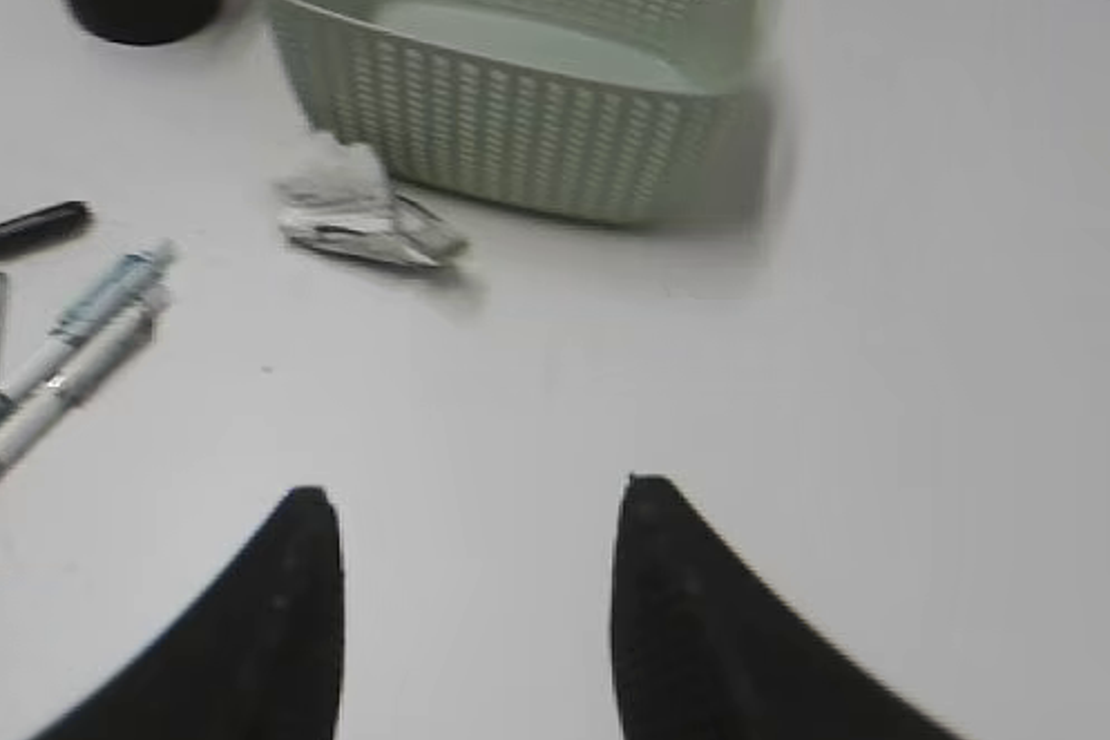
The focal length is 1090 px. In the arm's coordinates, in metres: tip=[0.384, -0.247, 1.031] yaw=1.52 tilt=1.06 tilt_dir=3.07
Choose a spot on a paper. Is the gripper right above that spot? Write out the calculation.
Paper: pixel (362, 213)
Where the gripper would land: below the image
Error right in the image: about -0.035 m
Error up in the image: about 0.259 m
Image right, in the arm's axes = (cos(yaw), sin(yaw)) = (cos(1.52), sin(1.52)) = (0.051, 0.999)
Image up, in the arm's axes = (-sin(yaw), cos(yaw)) = (-0.999, 0.051)
Move = error right * image right + error up * image up = -0.035 * (0.051, 0.999) + 0.259 * (-0.999, 0.051) = (-0.261, -0.022) m
Target = tip + move = (0.384, -0.247) + (-0.261, -0.022) = (0.123, -0.269) m
Distance to move = sqrt((-0.261)^2 + (-0.022)^2) = 0.262 m
Lined up (within 0.02 m)? 0.262 >= 0.02, so no
